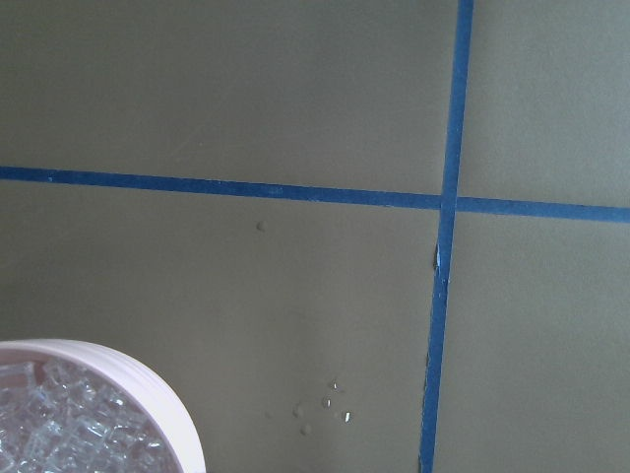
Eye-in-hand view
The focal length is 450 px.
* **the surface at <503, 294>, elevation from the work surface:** 0 mm
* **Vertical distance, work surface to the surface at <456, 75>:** 0 mm
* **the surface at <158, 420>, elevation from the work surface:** 94 mm
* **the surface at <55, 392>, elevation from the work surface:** 44 mm
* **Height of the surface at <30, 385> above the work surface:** 41 mm
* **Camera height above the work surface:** 323 mm
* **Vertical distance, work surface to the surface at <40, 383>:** 42 mm
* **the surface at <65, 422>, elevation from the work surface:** 47 mm
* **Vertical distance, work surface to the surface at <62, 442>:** 50 mm
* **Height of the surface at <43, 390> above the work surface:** 43 mm
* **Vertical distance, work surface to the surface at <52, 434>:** 49 mm
